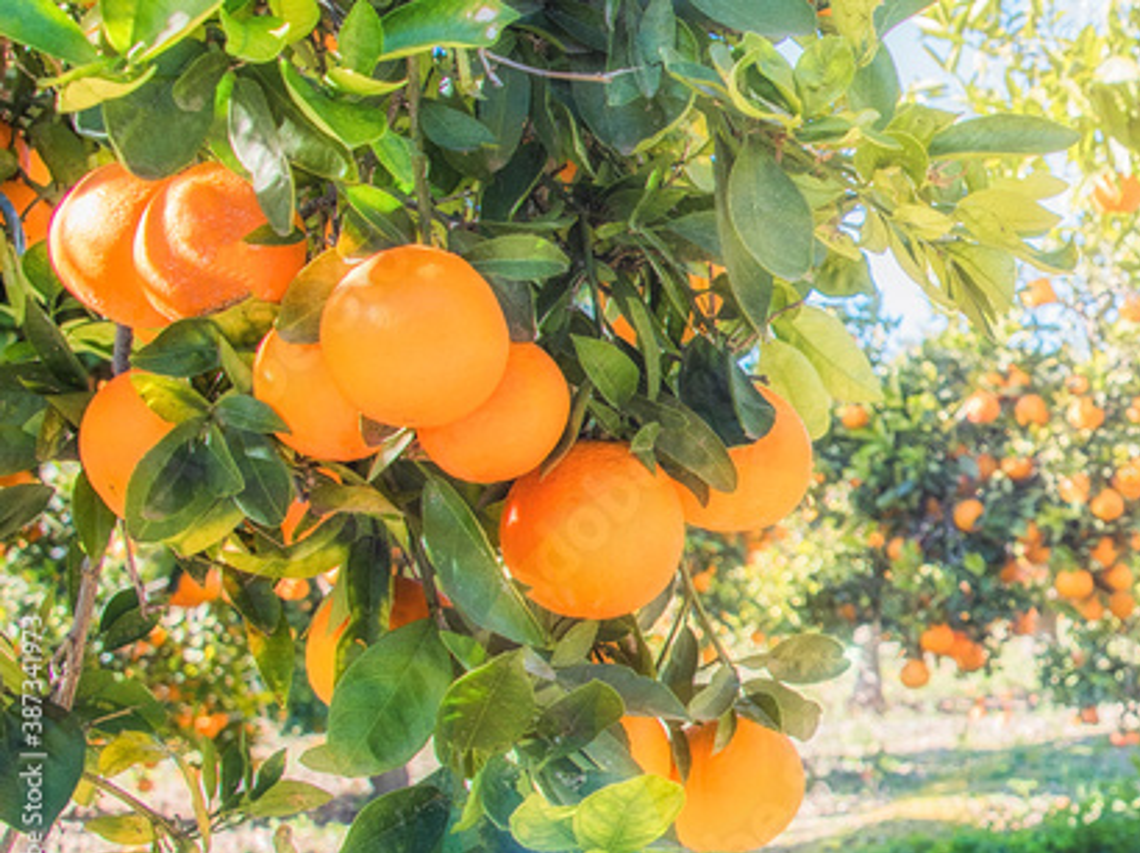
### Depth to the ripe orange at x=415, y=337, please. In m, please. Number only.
0.691

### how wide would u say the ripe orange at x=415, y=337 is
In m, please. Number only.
0.074

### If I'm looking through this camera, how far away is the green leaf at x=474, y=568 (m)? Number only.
0.724

